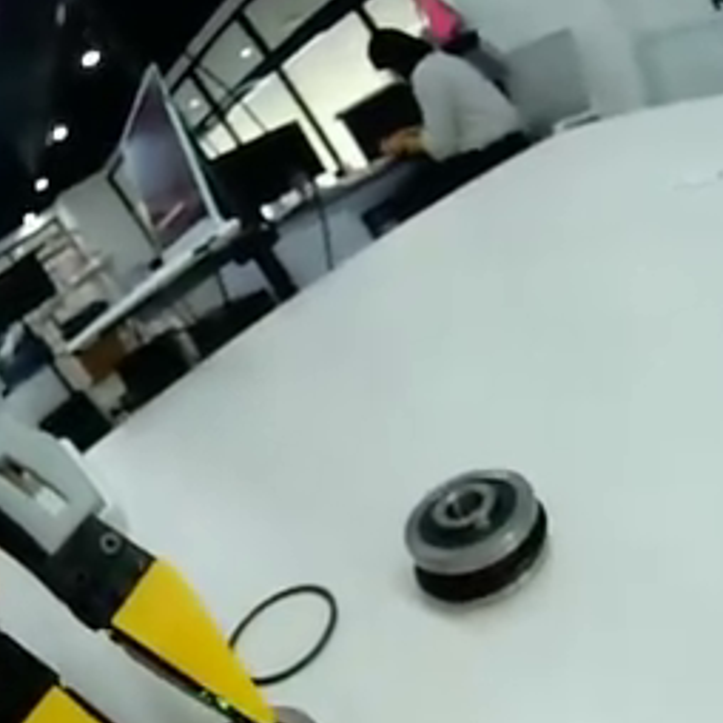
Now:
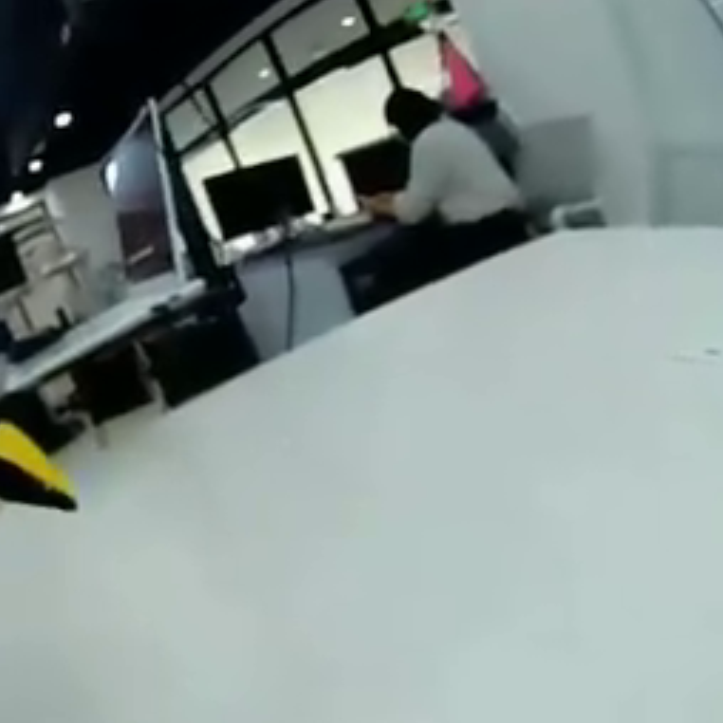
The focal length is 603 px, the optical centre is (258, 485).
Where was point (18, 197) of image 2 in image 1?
[31, 219]
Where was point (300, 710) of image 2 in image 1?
[413, 487]
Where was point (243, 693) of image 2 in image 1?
[354, 493]
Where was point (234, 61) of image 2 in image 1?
[215, 43]
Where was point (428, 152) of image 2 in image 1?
[429, 82]
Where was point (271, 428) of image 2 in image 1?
[329, 323]
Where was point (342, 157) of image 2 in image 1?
[341, 117]
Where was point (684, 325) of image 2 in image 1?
[689, 165]
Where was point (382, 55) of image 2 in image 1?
[357, 10]
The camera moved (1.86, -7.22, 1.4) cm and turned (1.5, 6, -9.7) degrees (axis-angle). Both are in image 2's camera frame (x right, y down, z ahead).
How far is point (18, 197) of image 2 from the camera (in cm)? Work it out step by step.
Same point in image 1: (31, 219)
Lens distortion: too large to triangulate
Depth by eye ≈ 415.7 cm
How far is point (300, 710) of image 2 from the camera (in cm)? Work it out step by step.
Same point in image 1: (413, 487)
Lens distortion: too large to triangulate
Depth by eye ≈ 22.2 cm
